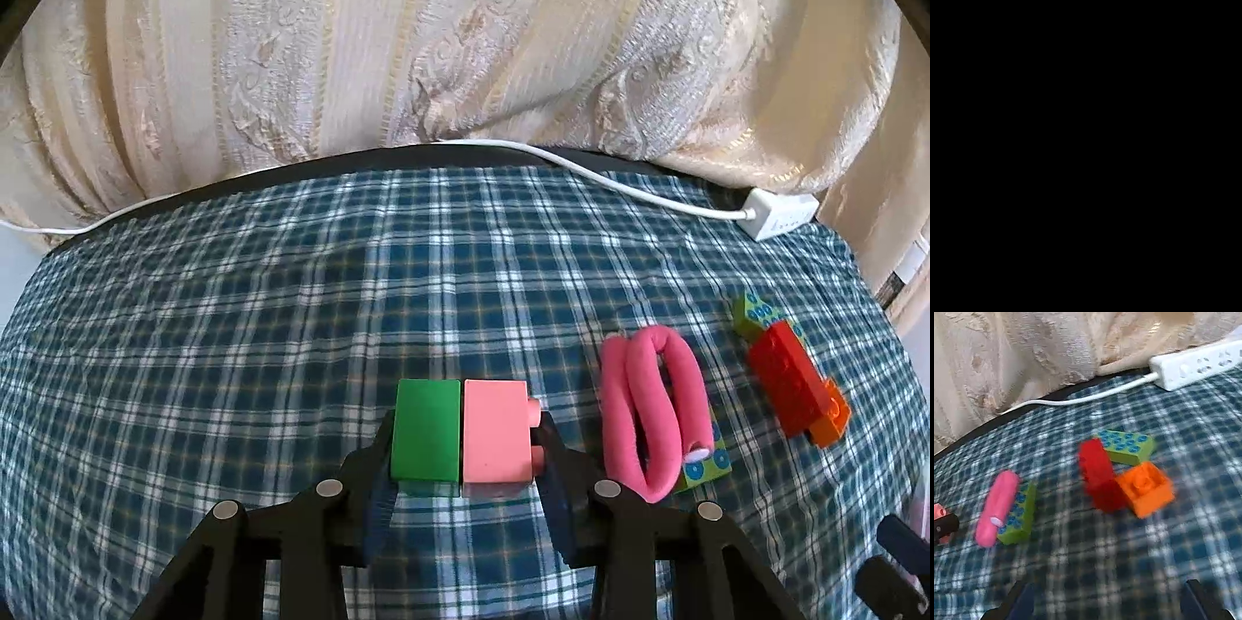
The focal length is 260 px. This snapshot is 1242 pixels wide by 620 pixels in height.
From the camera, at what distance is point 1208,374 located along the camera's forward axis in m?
0.32

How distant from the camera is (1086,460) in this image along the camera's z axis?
0.699 feet

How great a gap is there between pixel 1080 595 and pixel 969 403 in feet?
1.36

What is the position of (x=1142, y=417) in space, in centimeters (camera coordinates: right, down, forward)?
(6.2, -5.9, 29.1)

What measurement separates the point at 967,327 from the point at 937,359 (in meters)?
0.08

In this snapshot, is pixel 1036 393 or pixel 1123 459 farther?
pixel 1036 393

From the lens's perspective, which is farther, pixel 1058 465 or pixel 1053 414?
pixel 1053 414

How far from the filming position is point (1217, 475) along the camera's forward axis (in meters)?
0.19

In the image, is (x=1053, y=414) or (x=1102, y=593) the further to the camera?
(x=1053, y=414)

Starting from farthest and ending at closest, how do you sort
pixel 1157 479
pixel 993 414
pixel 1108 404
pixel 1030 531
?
pixel 993 414
pixel 1108 404
pixel 1030 531
pixel 1157 479

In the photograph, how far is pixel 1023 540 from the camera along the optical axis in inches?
8.44

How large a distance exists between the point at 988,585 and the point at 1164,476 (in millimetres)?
170

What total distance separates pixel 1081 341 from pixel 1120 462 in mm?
203

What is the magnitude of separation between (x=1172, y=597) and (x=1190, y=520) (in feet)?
0.19

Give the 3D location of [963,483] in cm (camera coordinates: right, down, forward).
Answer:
(-18.3, 1.9, 34.4)

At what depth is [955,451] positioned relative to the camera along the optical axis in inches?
18.09

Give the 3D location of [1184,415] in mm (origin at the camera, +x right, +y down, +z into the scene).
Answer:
(104, -59, 266)

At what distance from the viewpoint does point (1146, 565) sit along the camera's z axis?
0.509ft

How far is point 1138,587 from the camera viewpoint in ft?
0.48

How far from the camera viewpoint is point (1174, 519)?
0.569ft

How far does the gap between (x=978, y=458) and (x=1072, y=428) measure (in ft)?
0.55

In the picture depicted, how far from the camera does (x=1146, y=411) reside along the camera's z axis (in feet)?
0.98

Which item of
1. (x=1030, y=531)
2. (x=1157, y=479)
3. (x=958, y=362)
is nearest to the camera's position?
(x=1157, y=479)
